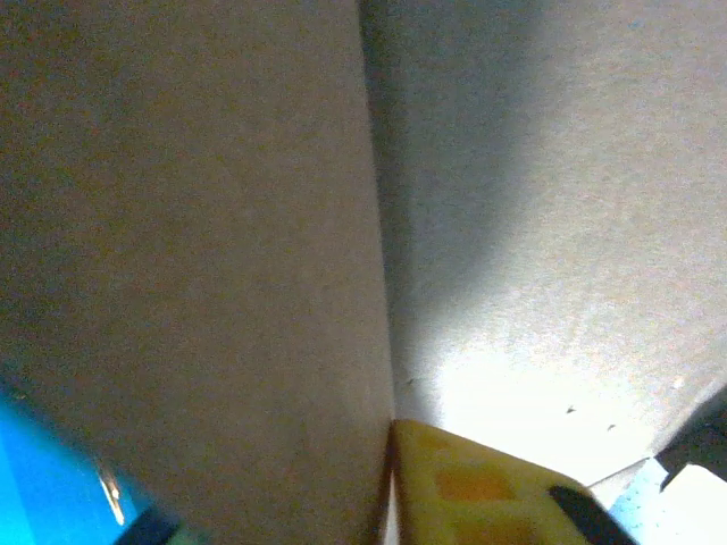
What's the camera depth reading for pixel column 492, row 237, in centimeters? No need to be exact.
10
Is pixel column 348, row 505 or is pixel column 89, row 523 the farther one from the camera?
pixel column 89, row 523
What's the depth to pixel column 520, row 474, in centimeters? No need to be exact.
7
